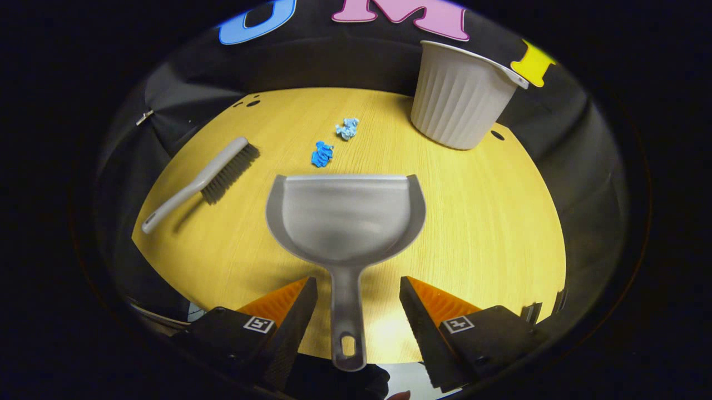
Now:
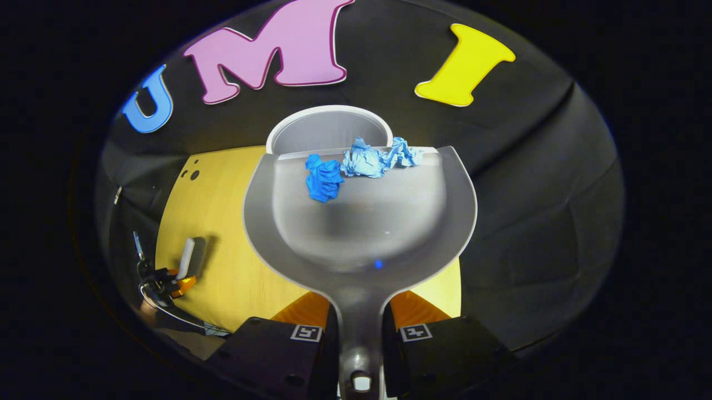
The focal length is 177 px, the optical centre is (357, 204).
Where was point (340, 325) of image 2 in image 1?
on the gripper
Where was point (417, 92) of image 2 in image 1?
moved
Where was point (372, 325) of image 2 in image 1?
on the gripper
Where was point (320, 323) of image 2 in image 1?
on the gripper
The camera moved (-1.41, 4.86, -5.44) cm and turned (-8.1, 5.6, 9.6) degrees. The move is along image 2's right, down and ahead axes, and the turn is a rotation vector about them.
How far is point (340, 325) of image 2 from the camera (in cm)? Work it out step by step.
In image 1: it moves with the camera, so can't triangulate
Depth ≈ 7.6 cm
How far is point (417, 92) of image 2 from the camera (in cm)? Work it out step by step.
In image 1: it moved, so can't triangulate
Depth ≈ 20.5 cm
